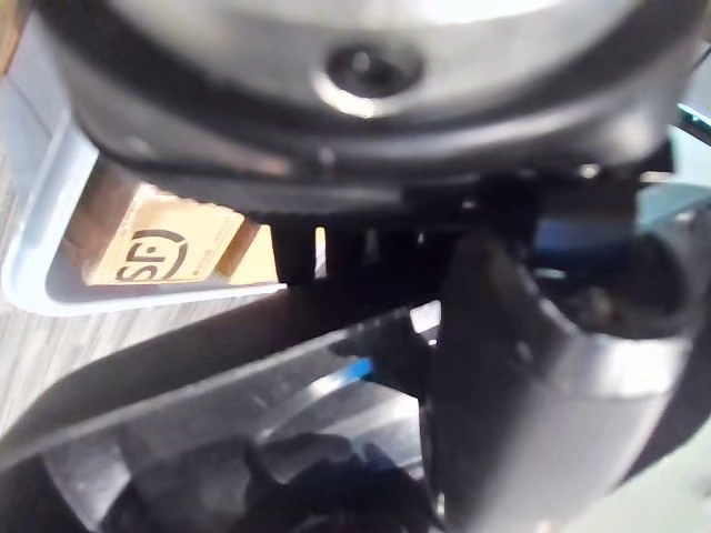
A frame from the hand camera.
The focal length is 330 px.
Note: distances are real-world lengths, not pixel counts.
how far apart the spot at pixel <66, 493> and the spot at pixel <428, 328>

0.103 meters.

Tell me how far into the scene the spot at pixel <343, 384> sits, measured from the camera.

0.089 meters.

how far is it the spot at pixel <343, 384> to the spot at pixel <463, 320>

0.040 meters.

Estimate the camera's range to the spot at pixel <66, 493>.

0.083 meters.

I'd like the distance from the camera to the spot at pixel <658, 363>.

0.048 meters.

